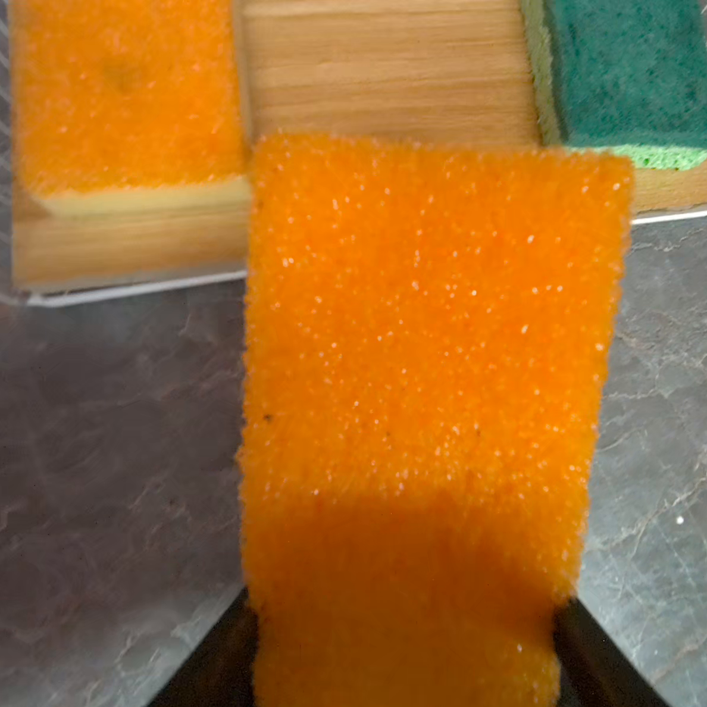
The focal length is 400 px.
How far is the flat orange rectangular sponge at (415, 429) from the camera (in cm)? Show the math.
Physical size ≈ 6.5 cm
Edges: (245, 421), (596, 439)
Size in pixels = √((596 - 245)² + (439 - 421)²) = 351 px
Distance from the camera = focal length × physical size / size in pixels = 400 × 6.5 / 351 = 7.4 cm
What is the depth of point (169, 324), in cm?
15.6
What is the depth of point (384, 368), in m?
0.072
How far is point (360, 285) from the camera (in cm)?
7.2
